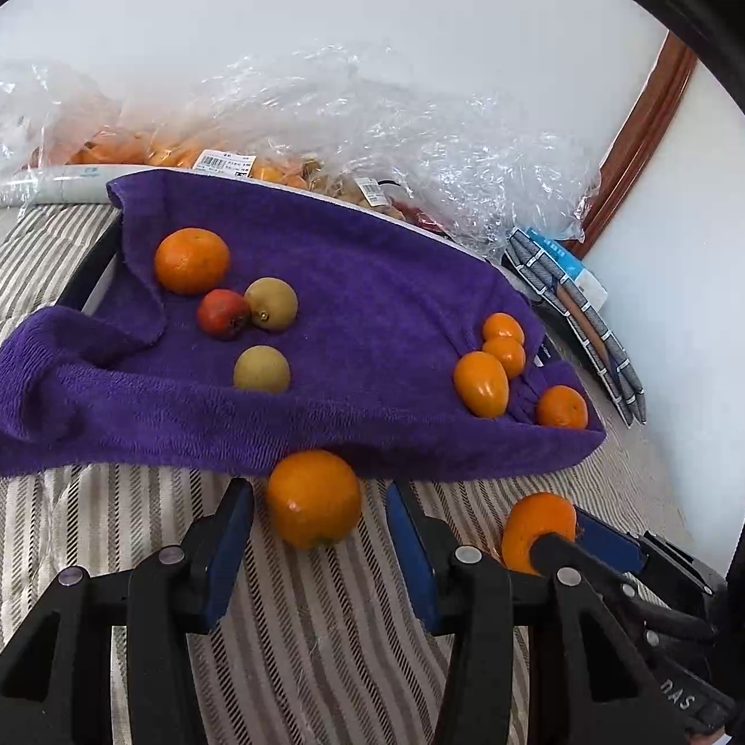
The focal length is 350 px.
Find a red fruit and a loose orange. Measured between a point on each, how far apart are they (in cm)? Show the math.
Red fruit: pixel (224, 311), depth ≈ 15.2 cm
Loose orange: pixel (314, 497), depth ≈ 10.6 cm
Offset across the image ≈ 8.1 cm
Depth offset = 15.2 - 10.6 = 4.6 cm
Distance = √(offset across the image² + depth offset²) = √(8.1² + 4.6²) = 9.3 cm
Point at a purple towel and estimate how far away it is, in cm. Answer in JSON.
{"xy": [384, 275], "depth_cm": 26.0}
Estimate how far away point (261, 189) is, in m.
0.231
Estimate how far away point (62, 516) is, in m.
0.093
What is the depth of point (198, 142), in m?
0.271
